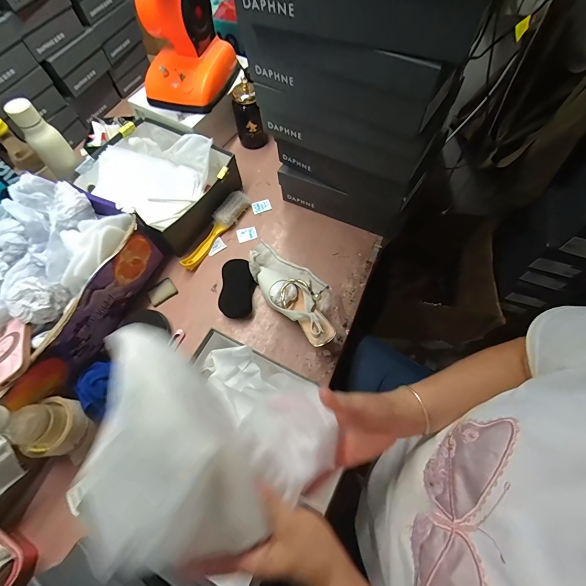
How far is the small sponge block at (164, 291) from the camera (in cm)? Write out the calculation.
Edge pixels: (149, 300), (174, 284)
Real size parallel to the image plane ≈ 6.5 cm
Size in the image = sqrt((174 - 149)^2 + (300 - 284)^2) = 30 px
Focal length ≈ 310 px
Depth = focal length * real size / size in the image = 310 * 6.5 / 30 = 67.2 cm
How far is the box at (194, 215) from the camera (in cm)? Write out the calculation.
Edge pixels: (113, 138), (193, 248)
Real size parallel to the image plane ≈ 32.8 cm
Size in the image = sqrt((193 - 113)^2 + (248 - 138)^2) = 136 px
Depth = focal length * real size / size in the image = 310 * 32.8 / 136 = 74.8 cm
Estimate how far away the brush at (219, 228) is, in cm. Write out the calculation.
Edge pixels: (245, 194), (182, 266)
Real size parallel to the image plane ≈ 22.2 cm
Size in the image = sqrt((245 - 182)^2 + (266 - 194)^2) = 96 px
Depth = focal length * real size / size in the image = 310 * 22.2 / 96 = 71.7 cm
